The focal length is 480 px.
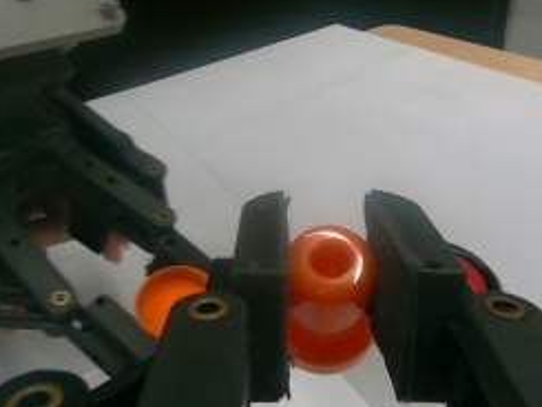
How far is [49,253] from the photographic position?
0.311 meters

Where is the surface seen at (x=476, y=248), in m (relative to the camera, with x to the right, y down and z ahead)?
(0.115, 0.025, 0.266)

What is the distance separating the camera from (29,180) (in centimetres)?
17.7

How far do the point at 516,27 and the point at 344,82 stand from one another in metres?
1.473

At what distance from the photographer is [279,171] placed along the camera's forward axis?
357 mm

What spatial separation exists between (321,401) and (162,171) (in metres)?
0.117

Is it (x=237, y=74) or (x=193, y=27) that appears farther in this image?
(x=193, y=27)

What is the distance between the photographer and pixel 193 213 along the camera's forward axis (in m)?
0.327

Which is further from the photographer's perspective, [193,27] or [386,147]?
[193,27]

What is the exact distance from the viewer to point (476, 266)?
237 millimetres

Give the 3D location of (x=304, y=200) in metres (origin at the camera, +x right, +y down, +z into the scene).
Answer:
(0.023, -0.002, 0.324)

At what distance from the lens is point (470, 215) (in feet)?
0.951

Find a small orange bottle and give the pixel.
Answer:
(328,295)

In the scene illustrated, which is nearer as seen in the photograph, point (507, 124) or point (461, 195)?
point (461, 195)

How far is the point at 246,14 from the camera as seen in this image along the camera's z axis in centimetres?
75.8

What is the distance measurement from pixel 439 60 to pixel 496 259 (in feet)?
0.979

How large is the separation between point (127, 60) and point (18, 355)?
0.455 meters

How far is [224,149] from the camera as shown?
396 mm
